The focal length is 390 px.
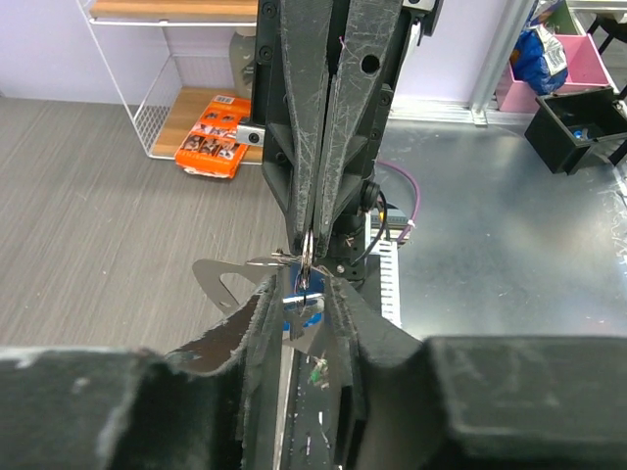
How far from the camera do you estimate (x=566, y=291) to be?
1.748 feet

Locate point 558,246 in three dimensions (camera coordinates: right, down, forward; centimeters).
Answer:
(36.7, 1.4, 57.3)

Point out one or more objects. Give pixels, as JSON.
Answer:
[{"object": "blue-headed key", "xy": [302, 305]}, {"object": "ring", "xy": [307, 250]}]

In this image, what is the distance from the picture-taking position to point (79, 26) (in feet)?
2.221

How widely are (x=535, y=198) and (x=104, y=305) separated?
677 millimetres

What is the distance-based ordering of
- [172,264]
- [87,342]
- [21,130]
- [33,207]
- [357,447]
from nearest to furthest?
1. [357,447]
2. [87,342]
3. [172,264]
4. [33,207]
5. [21,130]

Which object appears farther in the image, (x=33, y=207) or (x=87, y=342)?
(x=33, y=207)

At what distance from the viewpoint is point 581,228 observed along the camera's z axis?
0.590 metres

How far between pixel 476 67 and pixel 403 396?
0.781 meters

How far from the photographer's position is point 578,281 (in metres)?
0.541

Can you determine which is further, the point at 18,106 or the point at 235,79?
the point at 18,106

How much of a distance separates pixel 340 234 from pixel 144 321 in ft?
0.973

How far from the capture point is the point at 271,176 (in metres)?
0.195

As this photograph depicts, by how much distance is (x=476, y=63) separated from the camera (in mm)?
685

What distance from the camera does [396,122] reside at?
2.379 ft

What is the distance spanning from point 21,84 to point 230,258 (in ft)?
2.084

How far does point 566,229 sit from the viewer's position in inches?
23.18

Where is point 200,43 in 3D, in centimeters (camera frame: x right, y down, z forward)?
(-20.9, -35.5, 69.9)
